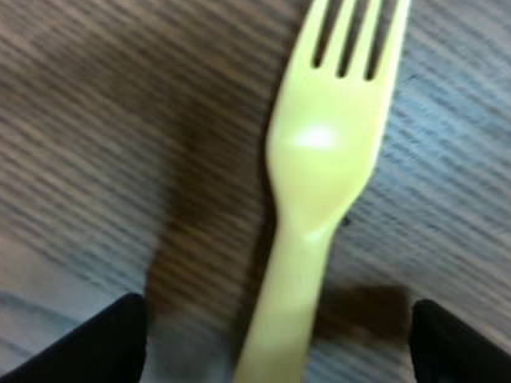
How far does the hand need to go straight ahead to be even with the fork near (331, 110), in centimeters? 1.8 centimeters
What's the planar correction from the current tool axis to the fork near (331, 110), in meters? right by 0.012 meters / up by 0.044 meters
